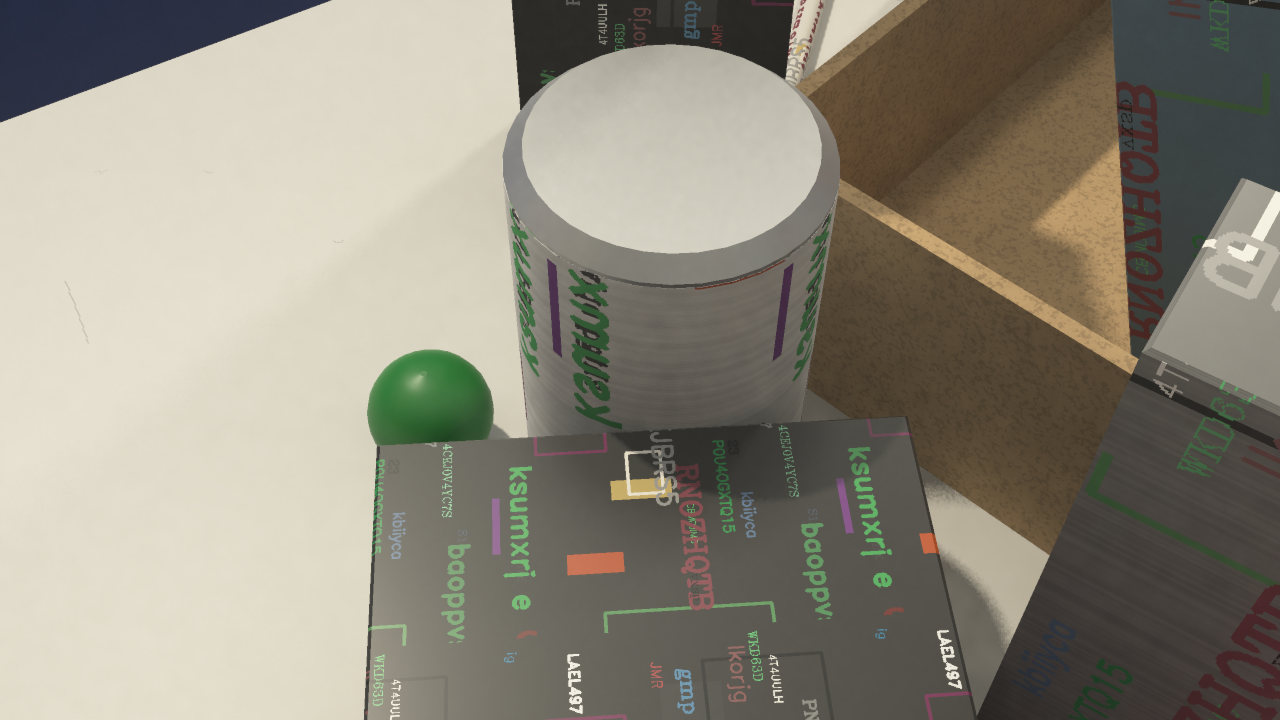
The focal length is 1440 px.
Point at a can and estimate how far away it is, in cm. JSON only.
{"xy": [667, 242], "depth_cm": 26.2}
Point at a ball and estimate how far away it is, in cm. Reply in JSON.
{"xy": [429, 400], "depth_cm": 35.3}
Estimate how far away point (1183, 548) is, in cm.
21.5
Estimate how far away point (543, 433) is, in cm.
32.3
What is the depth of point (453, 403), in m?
0.355
